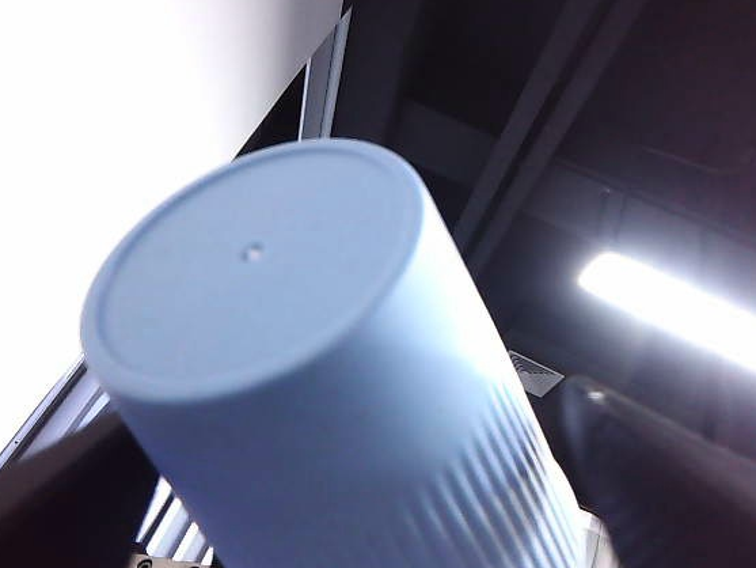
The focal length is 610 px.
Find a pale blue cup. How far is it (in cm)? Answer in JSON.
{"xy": [320, 398], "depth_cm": 8.1}
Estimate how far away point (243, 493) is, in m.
0.089
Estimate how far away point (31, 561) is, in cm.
7.8
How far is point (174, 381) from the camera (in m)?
0.081
